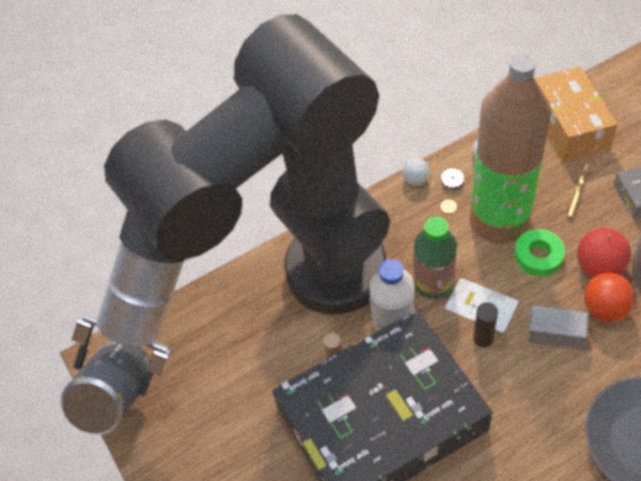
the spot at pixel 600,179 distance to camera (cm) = 129.1
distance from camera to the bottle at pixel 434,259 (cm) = 111.9
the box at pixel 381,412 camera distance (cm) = 104.7
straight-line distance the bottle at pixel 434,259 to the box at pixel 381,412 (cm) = 20.9
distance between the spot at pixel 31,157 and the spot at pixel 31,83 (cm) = 28.6
